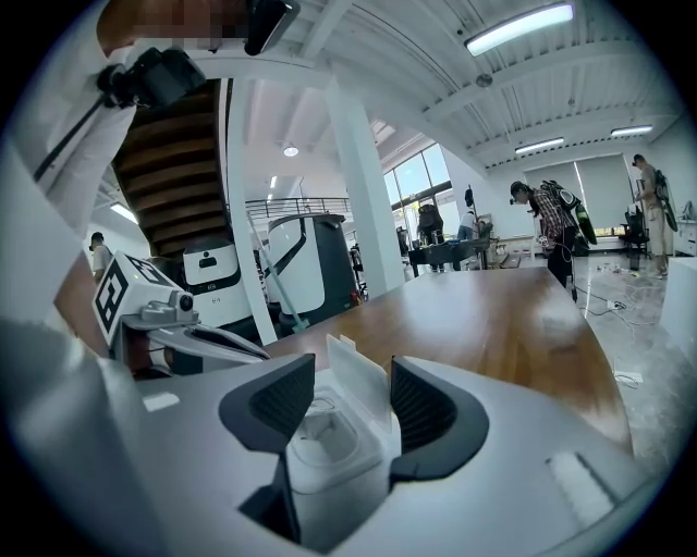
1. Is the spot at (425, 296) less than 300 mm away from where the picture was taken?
No.
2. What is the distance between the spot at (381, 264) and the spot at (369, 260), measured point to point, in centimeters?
Around 12.4 cm.
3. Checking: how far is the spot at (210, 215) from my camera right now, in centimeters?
Around 179.3 cm.
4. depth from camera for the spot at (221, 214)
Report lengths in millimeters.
Around 1883 mm.
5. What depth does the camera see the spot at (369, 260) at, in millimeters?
Around 1193 mm.
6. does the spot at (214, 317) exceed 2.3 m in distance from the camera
No.
